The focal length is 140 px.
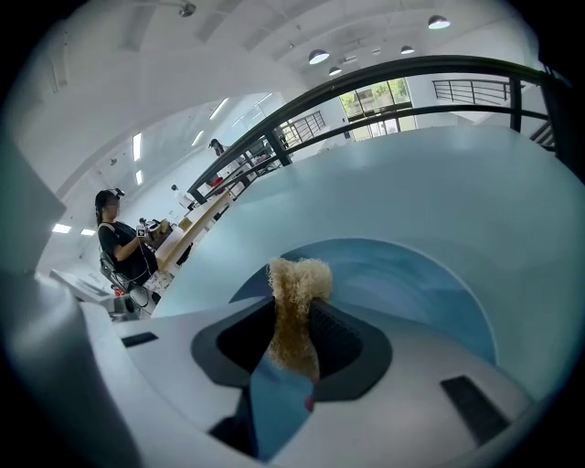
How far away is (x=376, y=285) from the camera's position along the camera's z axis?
0.370 feet

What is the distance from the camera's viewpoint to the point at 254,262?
0.237 m

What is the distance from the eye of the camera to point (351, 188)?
256mm

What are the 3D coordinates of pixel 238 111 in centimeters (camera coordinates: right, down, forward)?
(-202.1, -428.9, 398.4)

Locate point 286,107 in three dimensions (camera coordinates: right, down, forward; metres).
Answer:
(-0.031, -0.616, 0.575)

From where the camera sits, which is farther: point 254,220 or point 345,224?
point 254,220

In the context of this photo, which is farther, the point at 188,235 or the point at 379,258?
the point at 188,235

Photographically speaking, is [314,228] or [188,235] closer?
[314,228]

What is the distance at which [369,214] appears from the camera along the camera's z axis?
189 millimetres

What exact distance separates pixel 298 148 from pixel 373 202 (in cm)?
71.0

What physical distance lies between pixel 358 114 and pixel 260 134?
21.276 feet

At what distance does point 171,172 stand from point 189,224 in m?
5.283

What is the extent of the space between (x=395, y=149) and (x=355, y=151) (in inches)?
5.16

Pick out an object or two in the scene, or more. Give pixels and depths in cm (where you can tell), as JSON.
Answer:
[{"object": "sponge", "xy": [295, 301], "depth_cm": 9.9}, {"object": "seated person", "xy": [123, 242]}, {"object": "plate", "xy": [412, 283], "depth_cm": 9.3}]

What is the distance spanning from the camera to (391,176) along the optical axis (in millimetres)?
221

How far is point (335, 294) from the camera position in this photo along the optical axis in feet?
0.422

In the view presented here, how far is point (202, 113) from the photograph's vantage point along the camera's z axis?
347.5cm

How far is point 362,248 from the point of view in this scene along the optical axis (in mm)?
131
